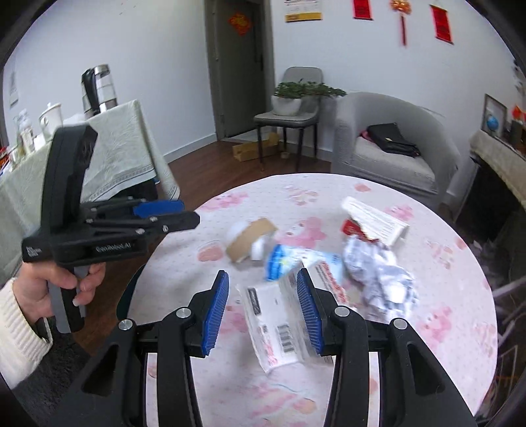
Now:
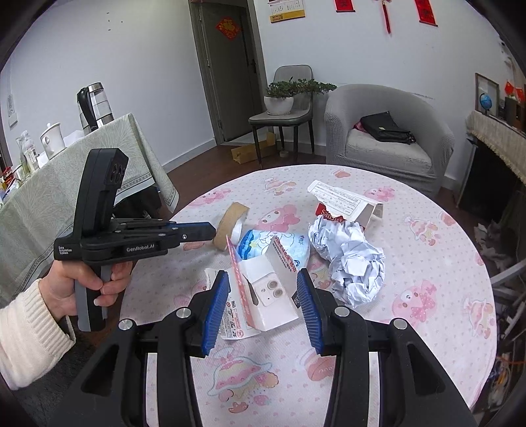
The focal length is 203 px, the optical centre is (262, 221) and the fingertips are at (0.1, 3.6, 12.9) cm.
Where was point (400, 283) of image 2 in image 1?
[423, 306]
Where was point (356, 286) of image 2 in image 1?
[394, 312]
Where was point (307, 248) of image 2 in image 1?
[340, 269]
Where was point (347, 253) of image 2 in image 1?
[382, 277]
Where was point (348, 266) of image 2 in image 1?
[387, 292]
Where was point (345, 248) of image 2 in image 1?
[380, 272]
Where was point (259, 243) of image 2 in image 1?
[291, 261]
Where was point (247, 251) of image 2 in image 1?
[278, 270]
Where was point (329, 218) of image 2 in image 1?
[364, 239]
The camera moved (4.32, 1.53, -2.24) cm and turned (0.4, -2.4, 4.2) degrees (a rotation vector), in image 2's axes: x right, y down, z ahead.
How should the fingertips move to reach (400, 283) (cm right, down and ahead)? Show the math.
Match in image 1: (423, 306)
Lens distortion: too large to triangulate
Depth by eye ≈ 16.7 cm
Right of the camera ≈ 14.4 cm
Down from the camera ≈ 6.4 cm
From the fingertips = (right, down, depth) - fingertips = (14.4, 6.4, 16.7) - (0.1, 3.6, 12.9) = (14.3, 2.8, 3.8) cm
Would the fingertips close on that exact spot? no
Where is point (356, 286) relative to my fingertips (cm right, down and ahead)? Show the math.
Match in image 1: (394, 312)
Lens distortion: too large to triangulate
Depth by eye ≈ 14.4 cm
Right of the camera ≈ 7.5 cm
Down from the camera ≈ 5.2 cm
From the fingertips = (right, down, depth) - fingertips = (7.5, 5.2, 14.4) - (0.1, 3.6, 12.9) = (7.4, 1.6, 1.5) cm
Would the fingertips close on that exact spot? no
